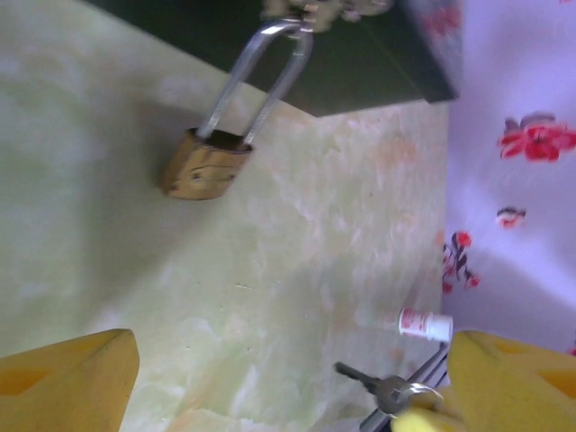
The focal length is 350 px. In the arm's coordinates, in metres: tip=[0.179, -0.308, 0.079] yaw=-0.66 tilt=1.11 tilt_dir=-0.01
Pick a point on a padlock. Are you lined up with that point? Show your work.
Padlock: at (202, 166)
Spot straight below the gripper: (146, 300)
Error right in the picture ≈ 0.005 m
Error up in the picture ≈ 0.048 m
Picture right, in the arm's axes = (cos(yaw), sin(yaw)) = (cos(-0.66), sin(-0.66)) = (0.790, -0.613)
Picture up, in the arm's axes = (-sin(yaw), cos(yaw)) = (0.613, 0.790)
Move = error right * picture right + error up * picture up = 0.005 * (0.790, -0.613) + 0.048 * (0.613, 0.790) = (0.033, 0.035) m
Goal = tip + move = (0.179, -0.308) + (0.033, 0.035) = (0.212, -0.273) m
Length of the move = sqrt(0.033^2 + 0.035^2) = 0.048 m
Lined up (within 0.02 m)? 0.048 >= 0.02, so no
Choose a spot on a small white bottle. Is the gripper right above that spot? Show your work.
Small white bottle: at (423, 324)
Spot straight below the gripper: (146, 300)
Error right in the picture ≈ 0.319 m
Error up in the picture ≈ -0.067 m
Picture right, in the arm's axes = (cos(yaw), sin(yaw)) = (cos(-0.66), sin(-0.66)) = (0.790, -0.613)
Picture up, in the arm's axes = (-sin(yaw), cos(yaw)) = (0.613, 0.790)
Move = error right * picture right + error up * picture up = 0.319 * (0.790, -0.613) + (-0.067) * (0.613, 0.790) = (0.211, -0.248) m
Goal = tip + move = (0.179, -0.308) + (0.211, -0.248) = (0.390, -0.556) m
Length of the move = sqrt(0.211^2 + (-0.248)^2) = 0.326 m
Lined up (within 0.02 m)? 0.326 >= 0.02, so no
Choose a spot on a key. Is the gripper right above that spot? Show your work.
Key: at (382, 387)
Spot straight below the gripper: (146, 300)
Error right in the picture ≈ 0.068 m
Error up in the picture ≈ -0.039 m
Picture right, in the arm's axes = (cos(yaw), sin(yaw)) = (cos(-0.66), sin(-0.66)) = (0.790, -0.613)
Picture up, in the arm's axes = (-sin(yaw), cos(yaw)) = (0.613, 0.790)
Move = error right * picture right + error up * picture up = 0.068 * (0.790, -0.613) + (-0.039) * (0.613, 0.790) = (0.030, -0.072) m
Goal = tip + move = (0.179, -0.308) + (0.030, -0.072) = (0.209, -0.380) m
Length of the move = sqrt(0.030^2 + (-0.072)^2) = 0.078 m
Lined up (within 0.02 m)? 0.078 >= 0.02, so no
